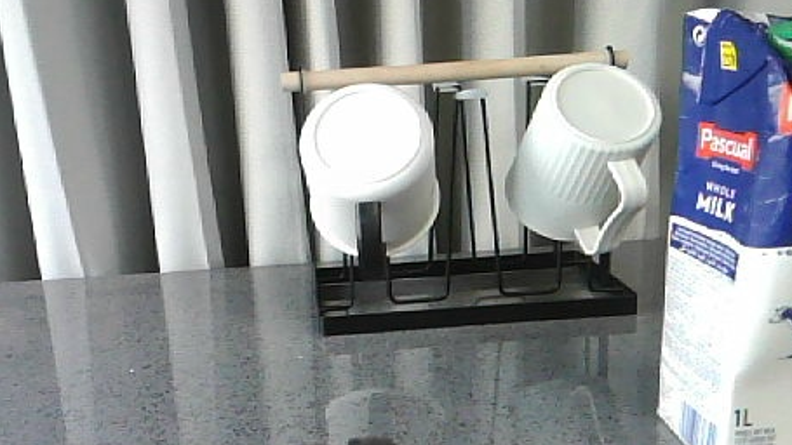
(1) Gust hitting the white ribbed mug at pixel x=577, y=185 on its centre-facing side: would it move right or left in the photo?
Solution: right
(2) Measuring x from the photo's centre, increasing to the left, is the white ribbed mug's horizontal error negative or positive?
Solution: negative
